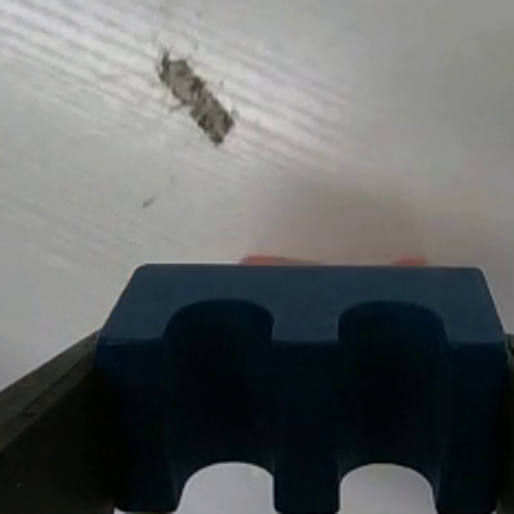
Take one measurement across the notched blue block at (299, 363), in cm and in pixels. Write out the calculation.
Actual size: about 4.0 cm
Endpoints: (299, 266), (299, 512)
Apparent size = 512 - 266 = 246 px
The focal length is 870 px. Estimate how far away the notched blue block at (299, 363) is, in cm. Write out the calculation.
Distance from the camera = focal length * actual size / apparent size = 870 * 4.0 / 246 = 14.1 cm
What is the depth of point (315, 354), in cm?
12.8
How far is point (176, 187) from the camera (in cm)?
27.3
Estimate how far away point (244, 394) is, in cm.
14.2
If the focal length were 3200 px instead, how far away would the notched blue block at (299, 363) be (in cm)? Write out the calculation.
Distance from the camera = focal length * actual size / apparent size = 3200 * 4.0 / 246 = 52.0 cm
